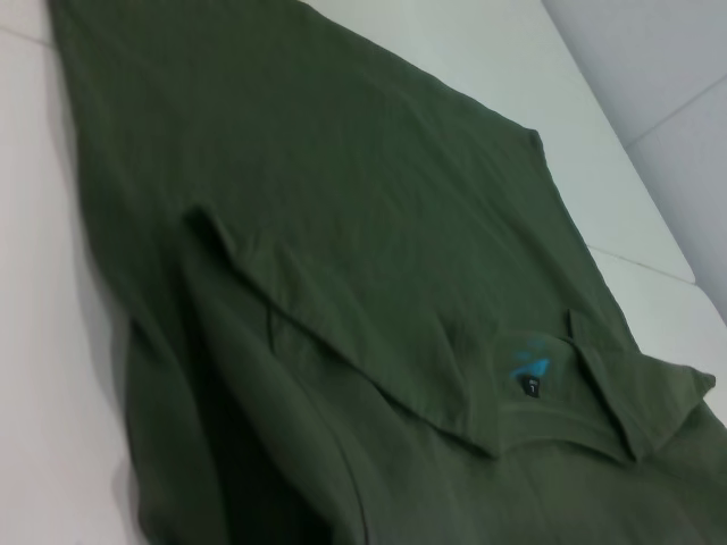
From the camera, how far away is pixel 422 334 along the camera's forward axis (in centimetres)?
39.8

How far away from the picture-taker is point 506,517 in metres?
0.36

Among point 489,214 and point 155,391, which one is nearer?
point 155,391

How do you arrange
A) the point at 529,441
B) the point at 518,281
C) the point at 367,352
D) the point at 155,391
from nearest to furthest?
the point at 155,391 < the point at 367,352 < the point at 529,441 < the point at 518,281

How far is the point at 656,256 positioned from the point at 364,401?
595 mm

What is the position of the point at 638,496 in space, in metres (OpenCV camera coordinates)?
(0.186, 0.144, 0.459)

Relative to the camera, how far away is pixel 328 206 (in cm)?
40.3

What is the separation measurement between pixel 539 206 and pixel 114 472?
45.9cm

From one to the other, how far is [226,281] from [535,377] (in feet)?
0.83

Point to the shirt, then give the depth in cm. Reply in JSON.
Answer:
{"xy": [341, 227], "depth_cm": 40.0}

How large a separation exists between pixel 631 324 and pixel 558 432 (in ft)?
0.78

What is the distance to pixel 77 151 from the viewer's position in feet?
0.98

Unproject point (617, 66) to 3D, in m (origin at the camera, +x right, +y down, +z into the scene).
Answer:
(0.378, -0.306, 1.011)

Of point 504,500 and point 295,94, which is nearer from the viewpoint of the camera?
point 504,500

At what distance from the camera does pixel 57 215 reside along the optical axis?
0.28 metres

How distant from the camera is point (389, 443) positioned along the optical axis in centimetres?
32.5

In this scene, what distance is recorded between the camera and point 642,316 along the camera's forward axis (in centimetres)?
66.7

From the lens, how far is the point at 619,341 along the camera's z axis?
54.5 centimetres

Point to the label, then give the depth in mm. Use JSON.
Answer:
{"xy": [528, 368], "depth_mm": 458}
